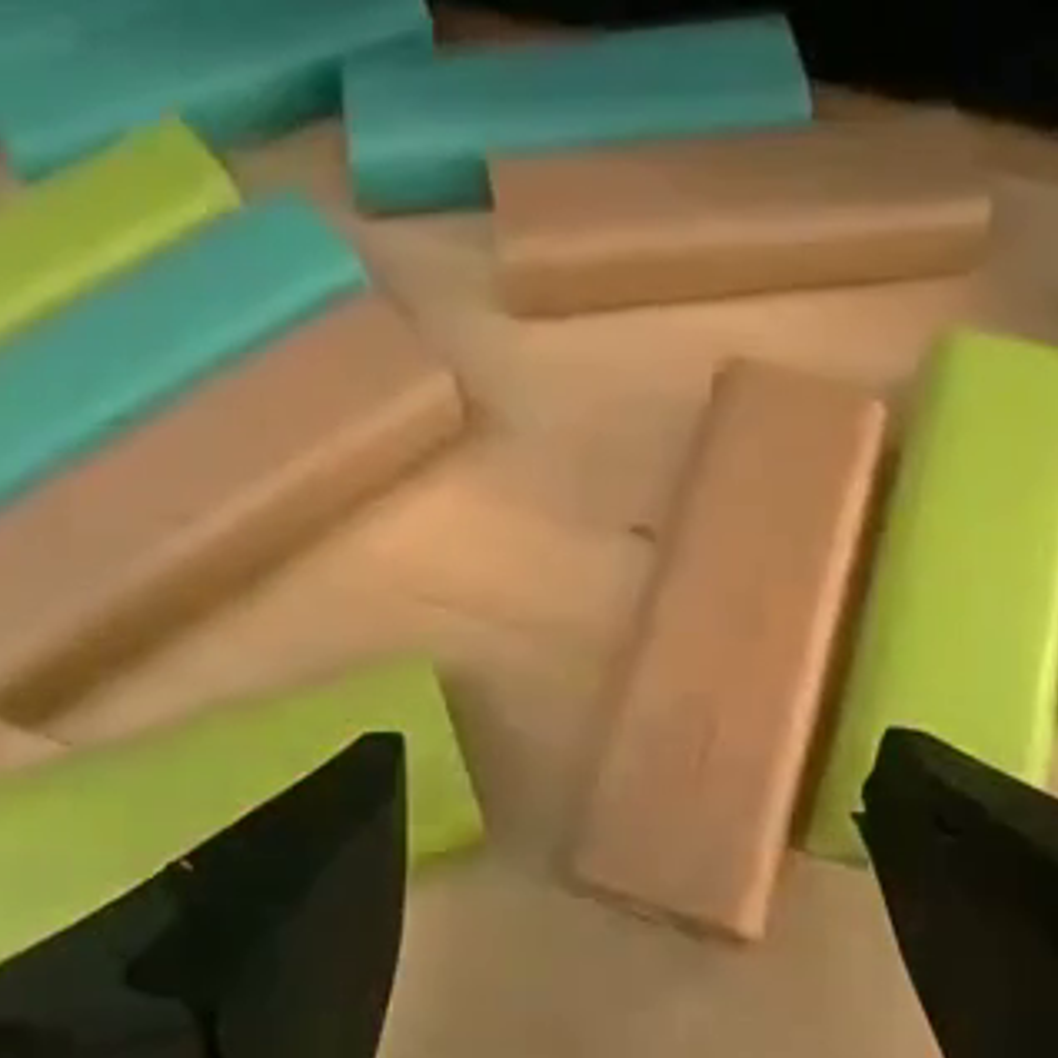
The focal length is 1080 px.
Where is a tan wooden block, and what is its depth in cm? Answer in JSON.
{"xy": [703, 770], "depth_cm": 12.2}
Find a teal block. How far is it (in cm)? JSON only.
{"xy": [74, 380], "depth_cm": 15.0}
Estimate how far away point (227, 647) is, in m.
0.14
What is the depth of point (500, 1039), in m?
0.12
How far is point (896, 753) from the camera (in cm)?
10.0
